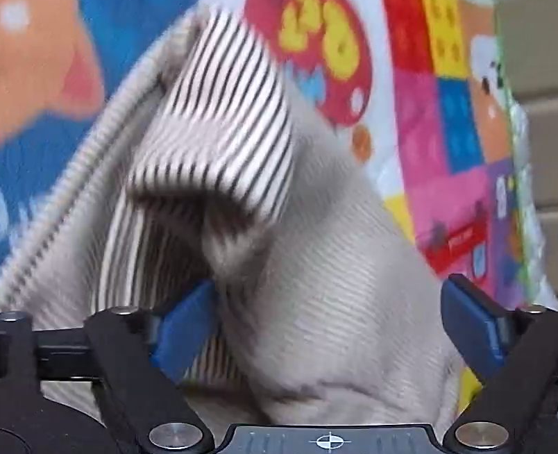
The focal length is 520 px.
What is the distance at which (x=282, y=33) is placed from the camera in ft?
0.95

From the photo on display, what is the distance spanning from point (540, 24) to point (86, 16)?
27.32 inches

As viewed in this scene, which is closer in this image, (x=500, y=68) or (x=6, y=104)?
(x=6, y=104)

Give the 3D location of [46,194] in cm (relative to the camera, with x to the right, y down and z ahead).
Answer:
(-8.6, -1.0, 17.9)

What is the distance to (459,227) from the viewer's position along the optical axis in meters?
0.47

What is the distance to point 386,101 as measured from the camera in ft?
1.24

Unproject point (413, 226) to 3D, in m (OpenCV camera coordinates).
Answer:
(0.105, 0.001, 0.401)

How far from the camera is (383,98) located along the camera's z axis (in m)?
0.38

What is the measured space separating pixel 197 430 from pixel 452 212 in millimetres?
429

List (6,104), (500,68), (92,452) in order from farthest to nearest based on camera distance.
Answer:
(500,68), (6,104), (92,452)

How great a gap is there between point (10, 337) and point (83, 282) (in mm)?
59

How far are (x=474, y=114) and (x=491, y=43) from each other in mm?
123

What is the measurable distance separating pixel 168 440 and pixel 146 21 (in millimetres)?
194

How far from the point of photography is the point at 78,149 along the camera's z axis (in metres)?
0.19

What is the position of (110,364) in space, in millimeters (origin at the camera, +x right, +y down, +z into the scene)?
(-29, 24, 85)

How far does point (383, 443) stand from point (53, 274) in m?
0.11

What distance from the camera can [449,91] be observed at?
18.90 inches

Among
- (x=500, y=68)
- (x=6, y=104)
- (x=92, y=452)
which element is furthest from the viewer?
(x=500, y=68)

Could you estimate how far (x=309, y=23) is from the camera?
30.7 centimetres

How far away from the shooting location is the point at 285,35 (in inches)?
11.40

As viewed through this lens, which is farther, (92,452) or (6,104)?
(6,104)

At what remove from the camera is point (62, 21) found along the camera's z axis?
0.18 m
